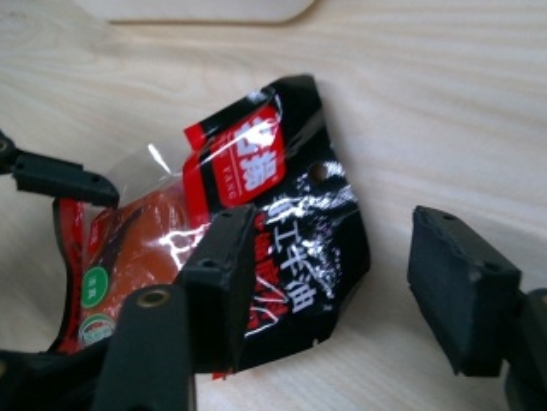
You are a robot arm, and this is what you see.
depth check: the spot at [19, 218] vs the spot at [402, 310], which is farther spot at [19, 218]
depth check: the spot at [26, 295] vs the spot at [197, 237], which is farther spot at [26, 295]
depth check: the spot at [187, 269] vs the spot at [395, 357], which is farther spot at [395, 357]
what depth is the spot at [190, 245] at
In metres, please. Leave out the unit. 0.144
Report the point-to-point distance between the spot at [197, 237] and the spot at [190, 245]. In metres, please. Leave out the unit. 0.004
Could you work out the distance between the spot at [26, 295] and the spot at [187, 269] in metres? Leave out the unit. 0.201
